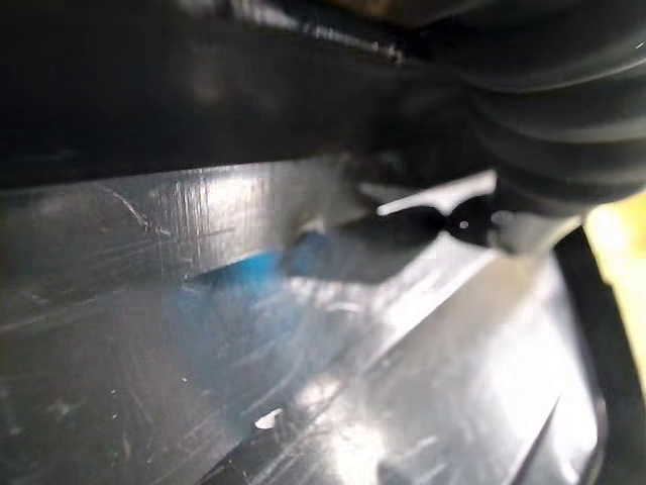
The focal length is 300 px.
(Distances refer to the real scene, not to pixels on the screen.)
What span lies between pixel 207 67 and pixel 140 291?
5.0cm

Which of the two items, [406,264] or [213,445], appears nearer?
[213,445]

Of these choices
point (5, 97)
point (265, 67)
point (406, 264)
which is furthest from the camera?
point (406, 264)

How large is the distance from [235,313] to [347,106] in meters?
0.064

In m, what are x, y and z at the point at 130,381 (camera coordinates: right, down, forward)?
(-0.043, 0.028, 0.065)

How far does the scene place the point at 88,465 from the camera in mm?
60

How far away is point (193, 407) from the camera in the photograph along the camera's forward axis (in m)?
0.072

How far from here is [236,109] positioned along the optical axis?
73 millimetres

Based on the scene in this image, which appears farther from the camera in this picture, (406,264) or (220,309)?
(406,264)

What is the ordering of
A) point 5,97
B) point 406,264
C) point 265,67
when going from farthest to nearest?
point 406,264 > point 265,67 > point 5,97

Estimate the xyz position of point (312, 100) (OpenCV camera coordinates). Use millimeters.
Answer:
(-5, -40, 81)

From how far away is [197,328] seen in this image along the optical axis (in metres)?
0.073

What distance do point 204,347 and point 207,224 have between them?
0.030 meters

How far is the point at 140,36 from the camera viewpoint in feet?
0.192

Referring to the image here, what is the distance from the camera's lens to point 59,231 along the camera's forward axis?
5.8 cm

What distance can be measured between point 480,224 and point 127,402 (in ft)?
0.348

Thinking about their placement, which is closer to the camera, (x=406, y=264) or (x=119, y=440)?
(x=119, y=440)

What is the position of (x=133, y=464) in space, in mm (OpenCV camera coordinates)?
(-42, 45, 64)

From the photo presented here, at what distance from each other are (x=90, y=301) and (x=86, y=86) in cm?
4.1

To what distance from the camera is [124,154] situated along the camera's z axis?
0.203 ft

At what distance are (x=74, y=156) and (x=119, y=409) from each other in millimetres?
51

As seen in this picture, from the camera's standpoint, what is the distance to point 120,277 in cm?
6.4

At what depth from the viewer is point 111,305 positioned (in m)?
0.063
